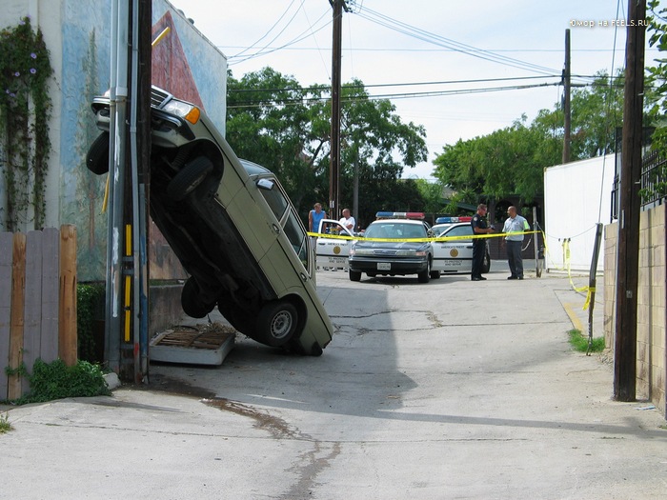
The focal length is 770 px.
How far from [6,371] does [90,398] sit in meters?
0.80

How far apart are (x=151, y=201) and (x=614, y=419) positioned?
5.66 metres

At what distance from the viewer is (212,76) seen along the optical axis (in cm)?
1705

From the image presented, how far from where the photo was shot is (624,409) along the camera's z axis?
7629mm

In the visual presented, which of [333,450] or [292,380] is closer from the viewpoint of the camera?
[333,450]

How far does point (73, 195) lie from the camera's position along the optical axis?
11008 millimetres

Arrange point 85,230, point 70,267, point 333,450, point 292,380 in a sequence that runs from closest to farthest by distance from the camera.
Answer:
point 333,450
point 70,267
point 292,380
point 85,230

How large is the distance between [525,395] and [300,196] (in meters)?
43.3

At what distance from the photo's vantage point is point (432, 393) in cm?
902

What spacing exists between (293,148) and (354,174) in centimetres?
640

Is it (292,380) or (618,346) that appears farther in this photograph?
(292,380)

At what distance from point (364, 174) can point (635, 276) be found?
51012 mm

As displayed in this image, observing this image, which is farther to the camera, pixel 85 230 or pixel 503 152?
pixel 503 152

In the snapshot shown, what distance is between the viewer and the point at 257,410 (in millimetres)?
7926

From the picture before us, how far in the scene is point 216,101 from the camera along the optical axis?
17.4m

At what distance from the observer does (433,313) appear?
14.5 m

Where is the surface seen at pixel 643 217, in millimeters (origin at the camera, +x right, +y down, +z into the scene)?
(3298, -344, 8195)

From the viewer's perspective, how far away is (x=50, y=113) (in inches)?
419

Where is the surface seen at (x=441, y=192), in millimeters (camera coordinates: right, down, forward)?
(10471, -5535, 74625)

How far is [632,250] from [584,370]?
2.54m

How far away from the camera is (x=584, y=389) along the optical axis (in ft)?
28.7

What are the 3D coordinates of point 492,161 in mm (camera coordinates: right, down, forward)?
(10221, -5709, 49656)

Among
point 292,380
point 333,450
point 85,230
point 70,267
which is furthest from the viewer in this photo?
point 85,230
